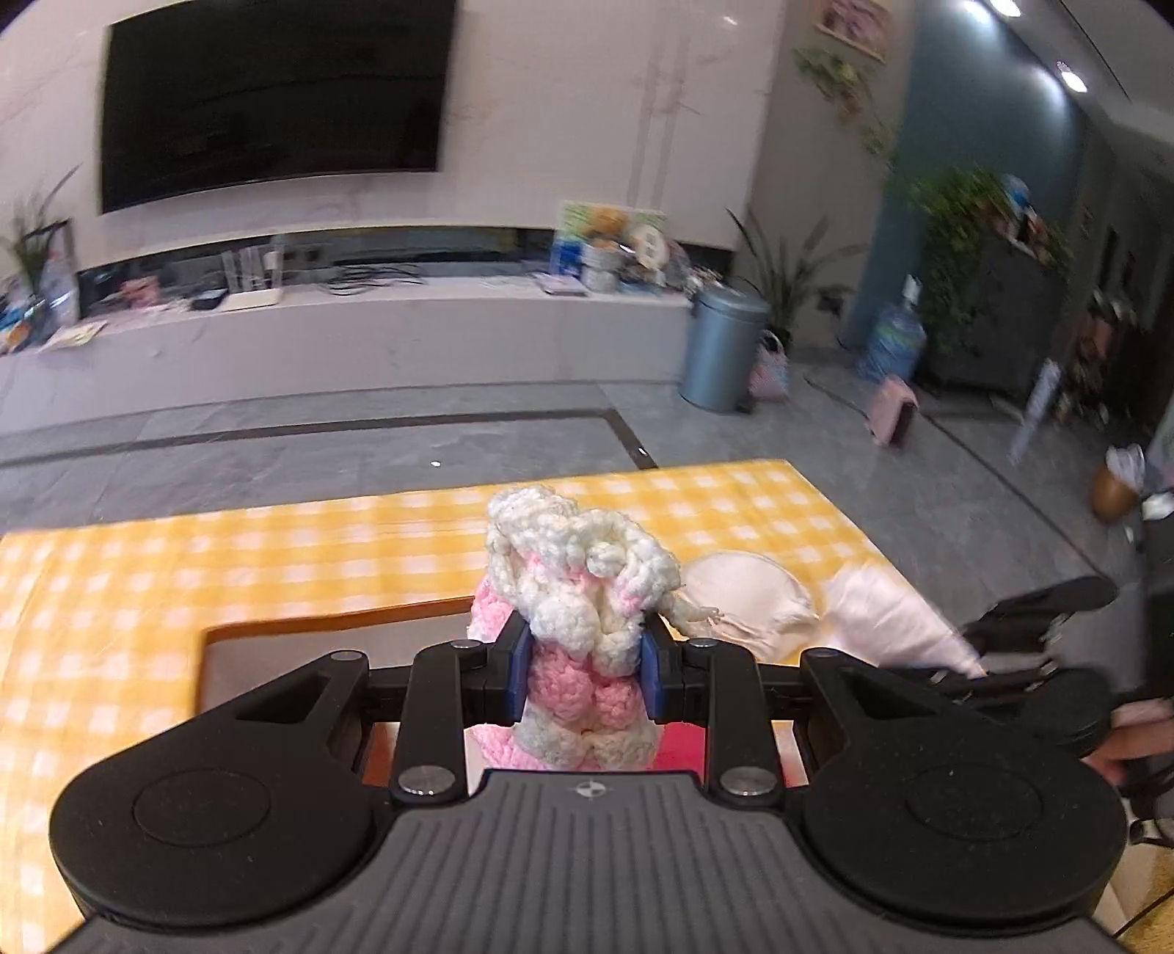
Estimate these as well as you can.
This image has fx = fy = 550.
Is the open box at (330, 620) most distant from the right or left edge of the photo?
right
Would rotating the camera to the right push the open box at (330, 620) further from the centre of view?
yes
